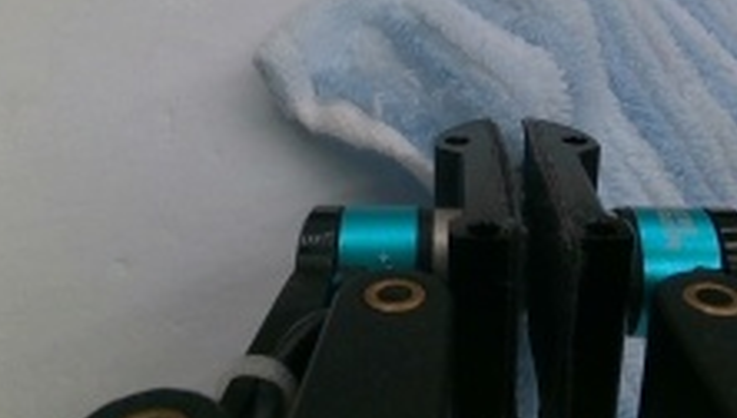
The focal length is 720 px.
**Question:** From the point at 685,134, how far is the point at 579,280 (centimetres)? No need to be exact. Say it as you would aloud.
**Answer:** six centimetres

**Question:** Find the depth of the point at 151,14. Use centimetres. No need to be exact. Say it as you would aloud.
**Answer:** thirteen centimetres

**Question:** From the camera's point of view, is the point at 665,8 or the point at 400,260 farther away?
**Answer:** the point at 665,8

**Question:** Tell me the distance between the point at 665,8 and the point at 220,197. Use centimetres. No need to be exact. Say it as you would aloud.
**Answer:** ten centimetres

